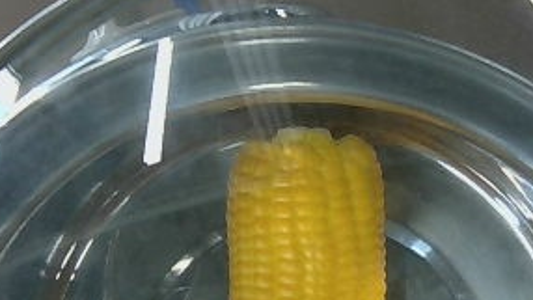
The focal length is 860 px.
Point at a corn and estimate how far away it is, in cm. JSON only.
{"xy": [304, 190], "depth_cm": 25.5}
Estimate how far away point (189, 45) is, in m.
0.220
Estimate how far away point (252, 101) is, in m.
0.242
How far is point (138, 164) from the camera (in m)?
0.254
